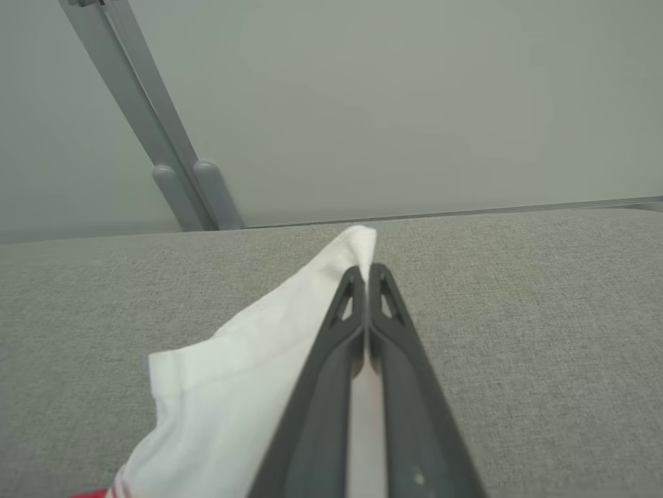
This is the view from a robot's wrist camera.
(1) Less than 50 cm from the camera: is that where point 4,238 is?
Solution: No
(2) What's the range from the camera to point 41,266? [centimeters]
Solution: 28.0 cm
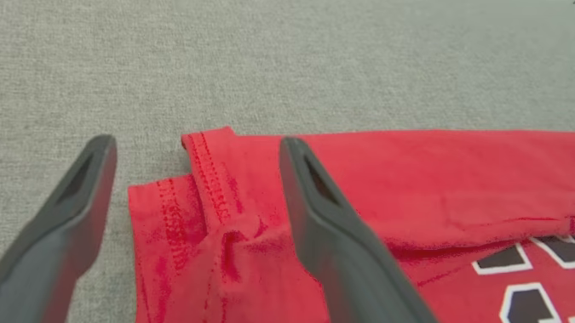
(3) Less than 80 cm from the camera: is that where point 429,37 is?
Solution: Yes
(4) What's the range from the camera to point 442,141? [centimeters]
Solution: 22.5 cm
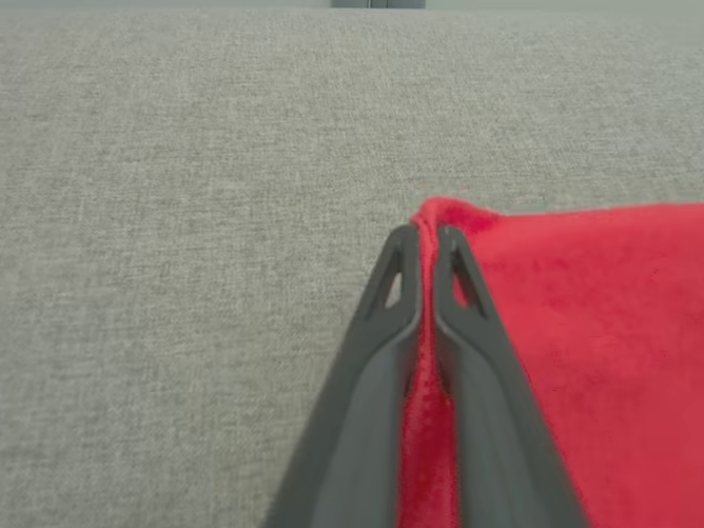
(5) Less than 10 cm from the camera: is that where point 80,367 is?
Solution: No
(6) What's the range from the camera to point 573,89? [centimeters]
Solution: 21.0 cm
